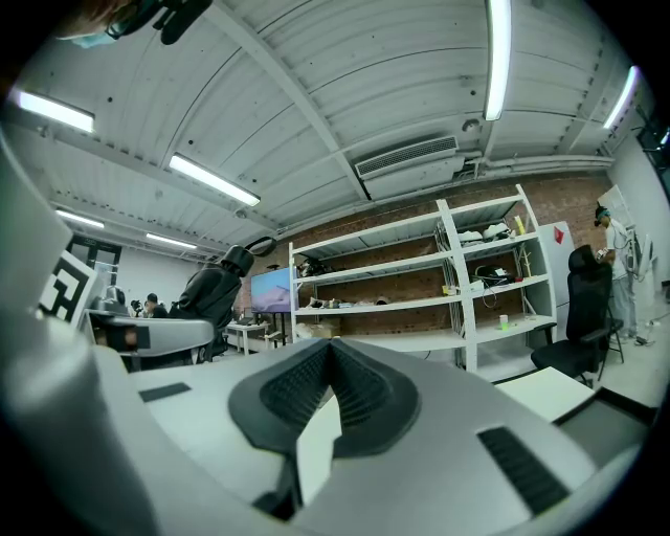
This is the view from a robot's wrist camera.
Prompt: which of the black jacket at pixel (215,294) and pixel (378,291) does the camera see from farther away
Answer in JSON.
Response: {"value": "pixel (378,291)"}

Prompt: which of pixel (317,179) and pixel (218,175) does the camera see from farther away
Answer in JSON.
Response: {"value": "pixel (317,179)"}

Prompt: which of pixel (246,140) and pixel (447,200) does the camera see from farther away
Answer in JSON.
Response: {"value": "pixel (447,200)"}

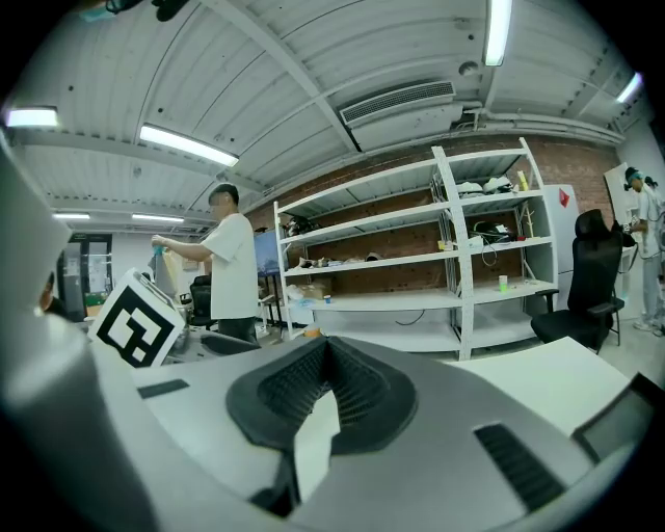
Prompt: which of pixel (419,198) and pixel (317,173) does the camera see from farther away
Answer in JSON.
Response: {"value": "pixel (317,173)"}

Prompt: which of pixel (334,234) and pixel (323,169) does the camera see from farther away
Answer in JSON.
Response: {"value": "pixel (323,169)"}

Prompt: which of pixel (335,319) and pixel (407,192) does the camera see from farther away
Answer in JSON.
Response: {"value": "pixel (335,319)"}

